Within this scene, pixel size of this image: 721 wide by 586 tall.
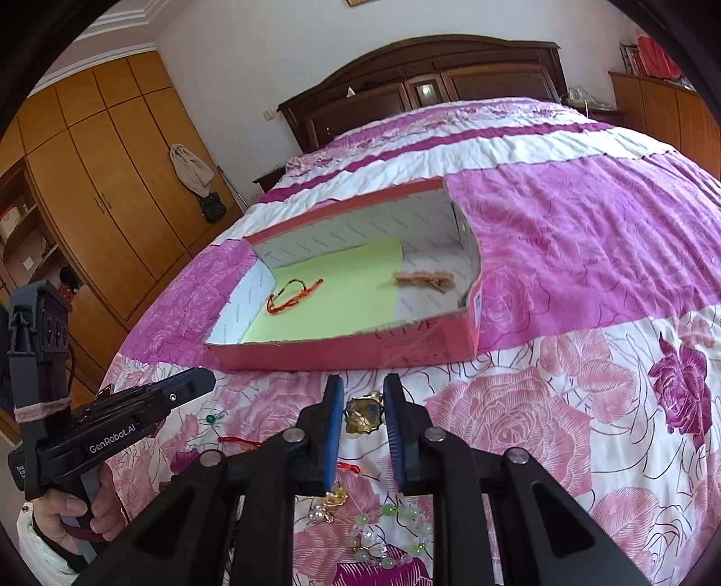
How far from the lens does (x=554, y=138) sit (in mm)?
482

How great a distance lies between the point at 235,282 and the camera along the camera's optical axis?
430mm

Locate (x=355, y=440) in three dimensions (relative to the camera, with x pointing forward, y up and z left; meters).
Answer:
(0.179, -0.088, 0.004)

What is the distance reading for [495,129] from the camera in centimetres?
67.1

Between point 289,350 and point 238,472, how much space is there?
0.517ft

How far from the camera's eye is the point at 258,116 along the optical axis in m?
1.66

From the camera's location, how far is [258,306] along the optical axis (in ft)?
1.18

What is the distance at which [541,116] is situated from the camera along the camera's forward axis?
0.72 metres

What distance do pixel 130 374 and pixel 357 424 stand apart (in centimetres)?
50.0

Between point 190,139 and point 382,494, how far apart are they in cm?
269.4

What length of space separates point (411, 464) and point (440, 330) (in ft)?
0.38

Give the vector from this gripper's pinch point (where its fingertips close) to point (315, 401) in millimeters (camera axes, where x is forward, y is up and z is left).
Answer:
(91, -36, 39)

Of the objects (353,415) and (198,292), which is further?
(198,292)

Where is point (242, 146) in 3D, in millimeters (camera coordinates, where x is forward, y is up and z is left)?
(1865, 1408, 999)

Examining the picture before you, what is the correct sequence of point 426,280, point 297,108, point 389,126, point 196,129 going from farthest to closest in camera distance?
1. point 196,129
2. point 297,108
3. point 389,126
4. point 426,280

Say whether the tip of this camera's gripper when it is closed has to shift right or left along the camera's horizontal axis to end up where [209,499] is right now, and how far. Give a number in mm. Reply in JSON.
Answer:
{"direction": "left", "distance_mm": 36}

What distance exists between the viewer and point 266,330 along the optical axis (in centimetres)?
31.8

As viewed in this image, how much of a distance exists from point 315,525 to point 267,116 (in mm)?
2359

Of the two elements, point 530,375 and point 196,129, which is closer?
point 530,375

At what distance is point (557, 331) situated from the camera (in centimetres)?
16.4

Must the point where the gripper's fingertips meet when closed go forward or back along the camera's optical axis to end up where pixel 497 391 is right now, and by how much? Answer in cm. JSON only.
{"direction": "forward", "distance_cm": 3.3}

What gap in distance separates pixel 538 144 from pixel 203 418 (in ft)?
2.73

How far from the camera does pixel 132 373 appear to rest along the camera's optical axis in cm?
37.2

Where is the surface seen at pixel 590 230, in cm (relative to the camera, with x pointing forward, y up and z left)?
(21.8, 9.2, -25.3)

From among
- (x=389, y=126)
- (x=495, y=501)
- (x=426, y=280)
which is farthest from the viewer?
(x=389, y=126)

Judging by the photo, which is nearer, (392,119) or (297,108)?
(392,119)

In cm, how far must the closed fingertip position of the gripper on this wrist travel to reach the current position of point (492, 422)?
8.9
